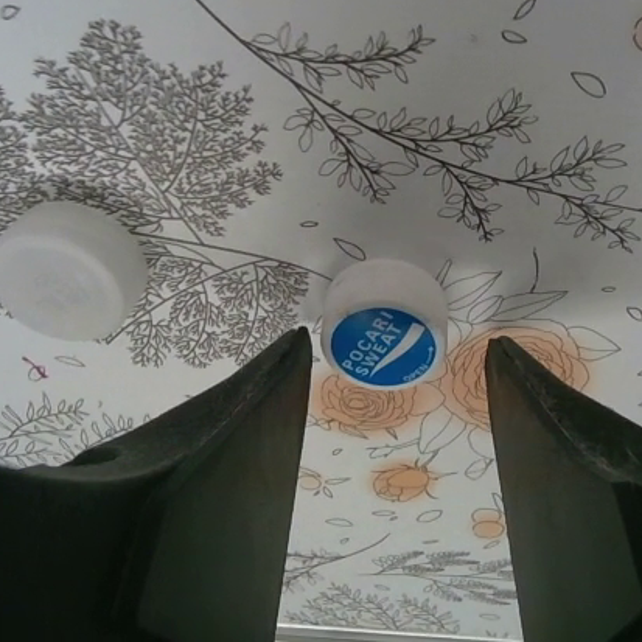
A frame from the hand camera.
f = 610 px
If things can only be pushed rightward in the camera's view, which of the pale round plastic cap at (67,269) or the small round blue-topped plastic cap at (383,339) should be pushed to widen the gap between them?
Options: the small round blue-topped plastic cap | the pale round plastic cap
the small round blue-topped plastic cap
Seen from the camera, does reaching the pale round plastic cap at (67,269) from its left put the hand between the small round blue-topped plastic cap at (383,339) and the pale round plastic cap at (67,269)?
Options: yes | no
no
